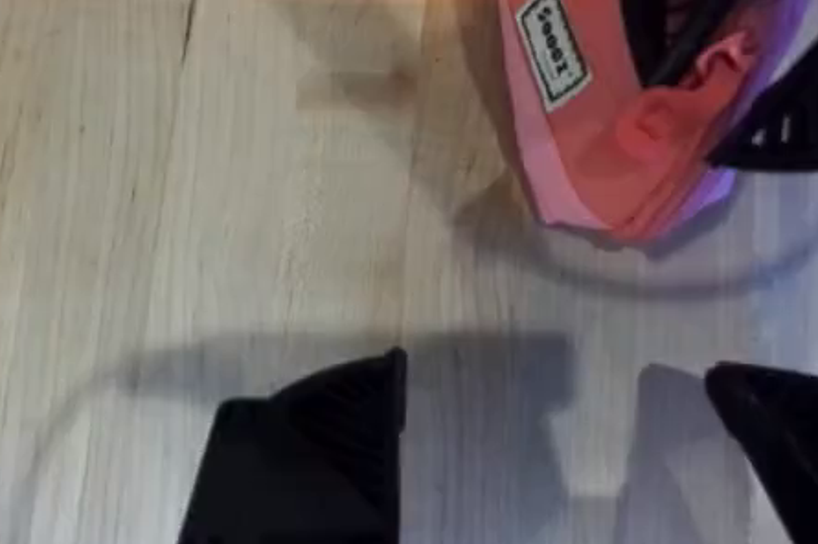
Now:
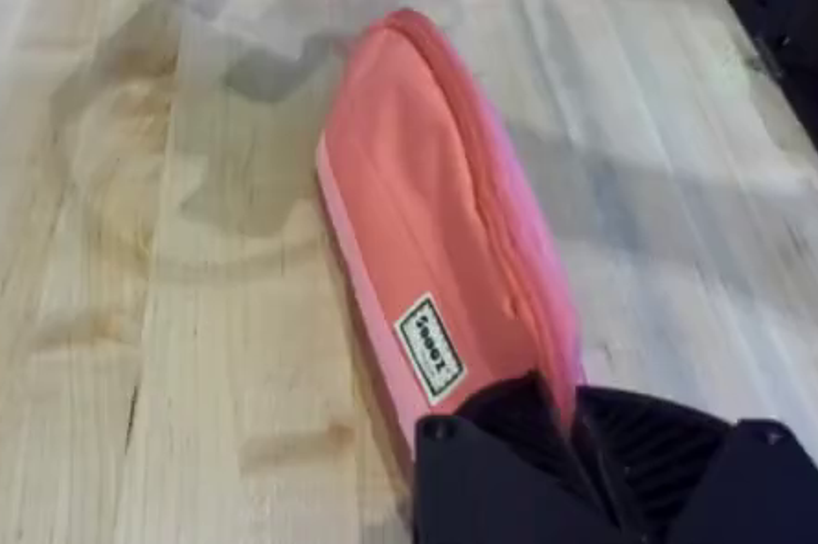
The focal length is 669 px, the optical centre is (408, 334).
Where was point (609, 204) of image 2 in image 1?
out of view
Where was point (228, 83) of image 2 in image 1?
out of view
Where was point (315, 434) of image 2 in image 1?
[376, 78]
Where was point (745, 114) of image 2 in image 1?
out of view
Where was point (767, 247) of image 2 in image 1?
out of view
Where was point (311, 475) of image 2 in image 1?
[368, 119]
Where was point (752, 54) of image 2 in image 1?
out of view
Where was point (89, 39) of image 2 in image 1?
out of view
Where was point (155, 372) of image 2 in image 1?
out of view
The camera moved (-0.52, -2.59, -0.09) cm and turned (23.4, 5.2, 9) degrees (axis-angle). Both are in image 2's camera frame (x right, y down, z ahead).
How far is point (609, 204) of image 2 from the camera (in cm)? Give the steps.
In image 1: out of view, so can't triangulate
Depth by eye ≈ 36.0 cm
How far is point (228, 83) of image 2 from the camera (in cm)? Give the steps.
In image 1: out of view, so can't triangulate
Depth by eye ≈ 38.4 cm
